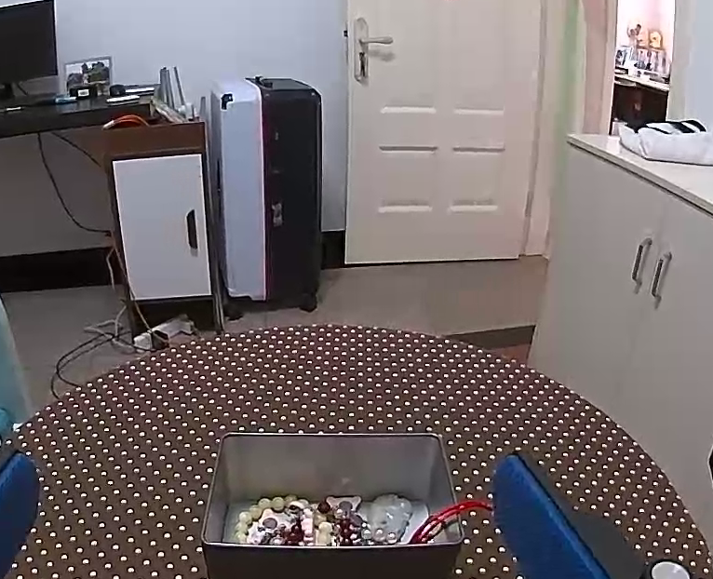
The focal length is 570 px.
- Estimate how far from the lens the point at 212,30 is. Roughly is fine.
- 197 centimeters
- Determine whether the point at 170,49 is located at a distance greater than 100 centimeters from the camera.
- yes
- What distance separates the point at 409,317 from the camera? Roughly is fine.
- 211 centimeters
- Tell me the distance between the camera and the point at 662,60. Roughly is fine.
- 484 centimeters
